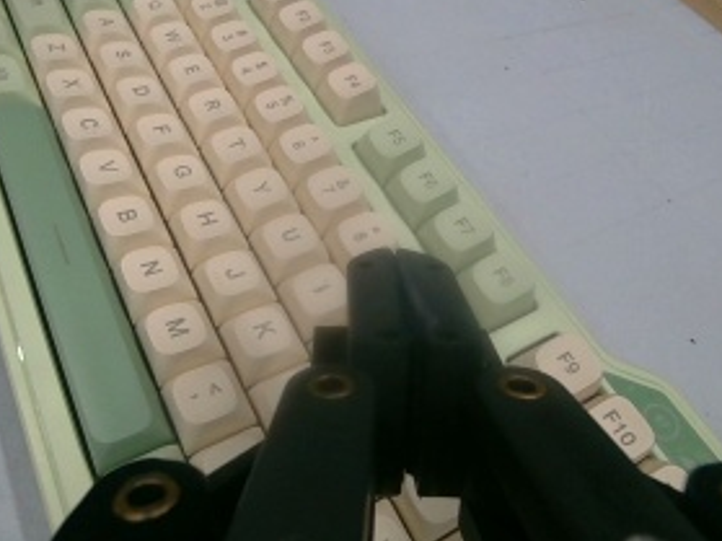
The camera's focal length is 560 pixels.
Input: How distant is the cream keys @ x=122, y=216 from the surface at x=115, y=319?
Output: 0.031 m
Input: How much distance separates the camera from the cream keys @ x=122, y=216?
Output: 0.151 m
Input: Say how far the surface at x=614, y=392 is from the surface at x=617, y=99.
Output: 0.193 m
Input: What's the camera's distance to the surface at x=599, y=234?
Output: 0.229 m
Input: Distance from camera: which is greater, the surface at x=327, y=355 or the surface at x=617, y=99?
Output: the surface at x=617, y=99
